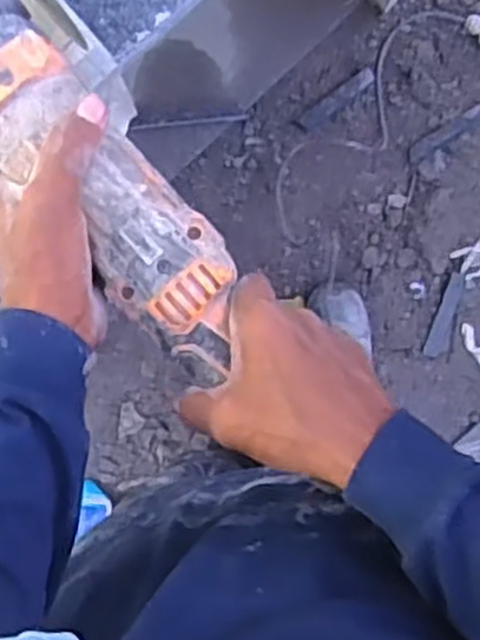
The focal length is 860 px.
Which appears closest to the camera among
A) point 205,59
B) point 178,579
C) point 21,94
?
point 178,579

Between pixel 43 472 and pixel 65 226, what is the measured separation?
0.399ft

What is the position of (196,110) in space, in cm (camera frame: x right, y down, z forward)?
(-6.6, -31.8, 130.1)

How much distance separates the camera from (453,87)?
128.3 centimetres

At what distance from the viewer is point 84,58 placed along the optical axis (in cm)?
53.7

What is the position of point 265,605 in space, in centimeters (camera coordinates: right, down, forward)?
(1.2, 13.2, 40.2)

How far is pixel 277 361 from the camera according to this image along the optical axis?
1.392 feet

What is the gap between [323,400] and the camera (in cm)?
41.4

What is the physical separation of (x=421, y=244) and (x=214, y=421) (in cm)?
93.9

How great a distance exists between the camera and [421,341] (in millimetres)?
1339

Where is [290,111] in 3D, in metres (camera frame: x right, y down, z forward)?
(0.077, -0.316, 1.299)

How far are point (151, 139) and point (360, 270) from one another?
378 millimetres

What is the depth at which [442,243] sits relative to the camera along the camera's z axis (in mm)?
1313

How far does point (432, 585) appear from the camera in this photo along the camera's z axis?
1.299 feet

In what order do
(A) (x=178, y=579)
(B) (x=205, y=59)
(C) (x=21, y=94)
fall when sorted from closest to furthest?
(A) (x=178, y=579) → (C) (x=21, y=94) → (B) (x=205, y=59)

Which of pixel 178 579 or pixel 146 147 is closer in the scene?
pixel 178 579

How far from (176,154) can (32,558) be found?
0.97 m

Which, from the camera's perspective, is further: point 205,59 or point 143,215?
point 205,59

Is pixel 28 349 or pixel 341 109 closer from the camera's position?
pixel 28 349

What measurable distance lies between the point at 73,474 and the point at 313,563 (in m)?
0.13

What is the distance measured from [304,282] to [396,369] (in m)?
0.20

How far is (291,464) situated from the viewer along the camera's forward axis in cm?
42.4

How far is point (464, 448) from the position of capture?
1.33 metres
